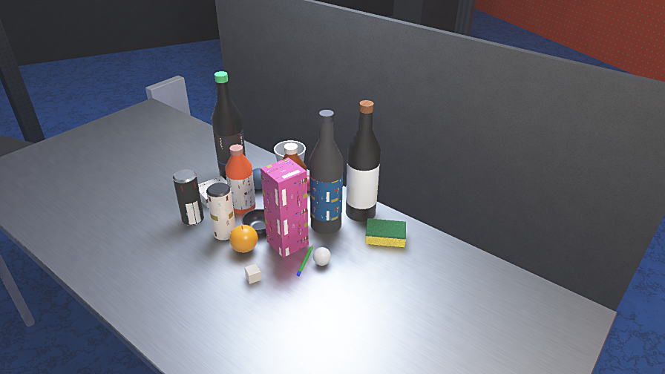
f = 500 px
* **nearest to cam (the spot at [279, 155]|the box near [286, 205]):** box near [286, 205]
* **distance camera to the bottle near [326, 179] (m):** 1.1
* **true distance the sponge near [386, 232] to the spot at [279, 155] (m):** 0.4
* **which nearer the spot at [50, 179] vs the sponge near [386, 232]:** sponge near [386, 232]
